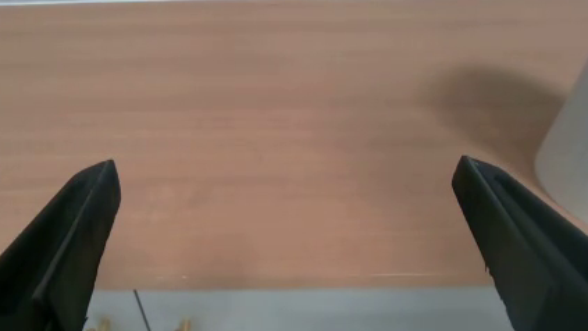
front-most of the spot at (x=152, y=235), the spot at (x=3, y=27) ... spot at (x=152, y=235)
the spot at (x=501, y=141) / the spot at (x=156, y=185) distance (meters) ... 0.36
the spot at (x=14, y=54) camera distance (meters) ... 0.60
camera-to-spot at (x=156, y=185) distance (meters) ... 0.41
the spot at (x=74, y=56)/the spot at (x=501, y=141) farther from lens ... spot at (x=74, y=56)
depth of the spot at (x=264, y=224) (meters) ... 0.38
